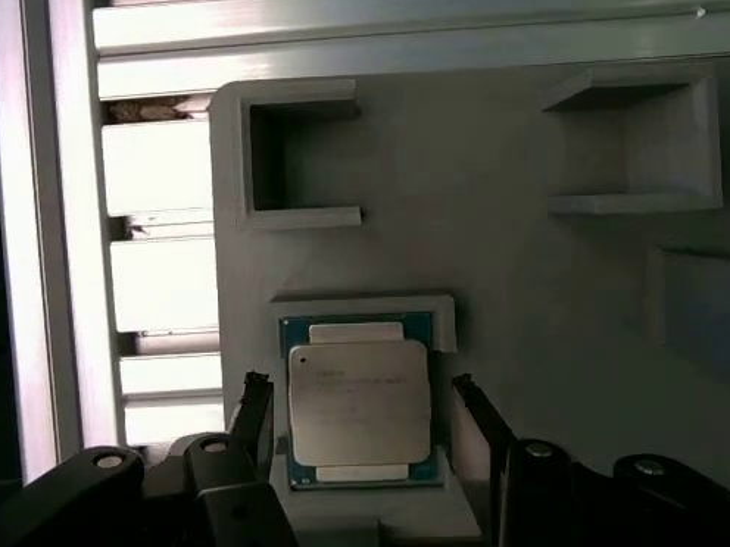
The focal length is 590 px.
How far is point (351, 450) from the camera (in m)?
0.18
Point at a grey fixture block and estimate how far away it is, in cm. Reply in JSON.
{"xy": [638, 125], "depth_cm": 17.9}
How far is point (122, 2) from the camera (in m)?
0.20
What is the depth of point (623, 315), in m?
0.19
